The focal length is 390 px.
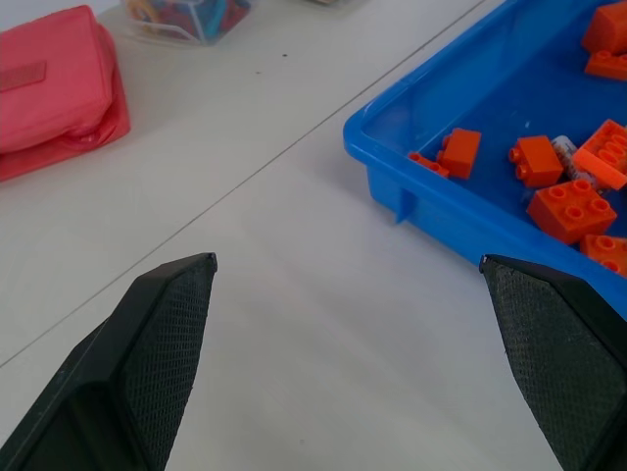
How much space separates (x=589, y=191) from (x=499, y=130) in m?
0.078

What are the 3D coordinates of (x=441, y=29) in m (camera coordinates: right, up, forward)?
(0.122, 0.201, 0.369)

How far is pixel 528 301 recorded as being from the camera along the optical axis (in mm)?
81

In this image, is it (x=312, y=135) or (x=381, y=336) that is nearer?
(x=381, y=336)

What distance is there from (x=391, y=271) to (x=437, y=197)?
0.184 ft

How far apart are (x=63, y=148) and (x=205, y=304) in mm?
330

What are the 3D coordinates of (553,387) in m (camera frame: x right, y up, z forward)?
(0.045, -0.028, 0.072)

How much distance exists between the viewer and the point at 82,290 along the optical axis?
0.254 m

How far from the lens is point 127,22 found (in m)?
0.482

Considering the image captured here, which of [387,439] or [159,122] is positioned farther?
[159,122]

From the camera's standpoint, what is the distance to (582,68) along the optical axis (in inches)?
11.52

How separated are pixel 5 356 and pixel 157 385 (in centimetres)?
23.4

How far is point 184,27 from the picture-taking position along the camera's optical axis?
0.420m

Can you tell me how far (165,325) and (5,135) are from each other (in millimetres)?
347

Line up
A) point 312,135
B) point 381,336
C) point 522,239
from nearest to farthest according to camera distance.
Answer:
point 522,239 < point 381,336 < point 312,135

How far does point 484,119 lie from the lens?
0.275m

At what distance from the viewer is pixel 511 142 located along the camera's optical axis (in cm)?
26.0

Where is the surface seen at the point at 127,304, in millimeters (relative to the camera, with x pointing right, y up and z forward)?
(-34, -12, 70)

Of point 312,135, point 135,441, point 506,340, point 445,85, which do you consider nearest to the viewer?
point 135,441

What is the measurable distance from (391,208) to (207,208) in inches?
5.19

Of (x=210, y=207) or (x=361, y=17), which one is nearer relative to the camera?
(x=210, y=207)

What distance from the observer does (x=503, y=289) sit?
9.3 cm

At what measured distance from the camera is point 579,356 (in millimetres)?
65
